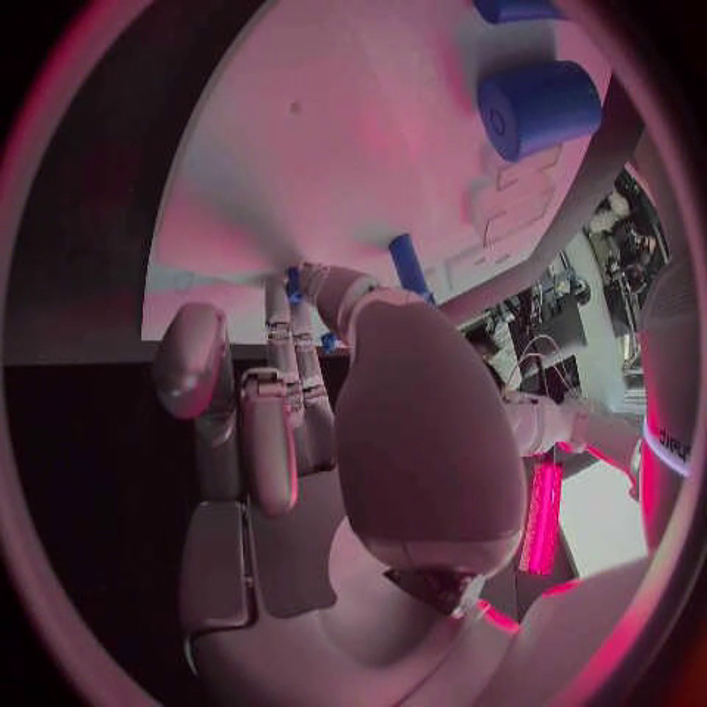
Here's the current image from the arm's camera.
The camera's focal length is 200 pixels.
Looking through the camera, the peg seen at (410, 264) is about 11.6 centimetres away.
The difference in camera distance, point (460, 279) minus point (220, 285), is 13.5 centimetres.
The actual distance between the peg seen at (410, 264) and point (421, 137) is close to 6.0 centimetres.
Relative to the camera, point (371, 245) sits at a depth of 13.1 centimetres.
A string stretched from point (332, 148) to point (383, 249) would measure 8.0 centimetres.
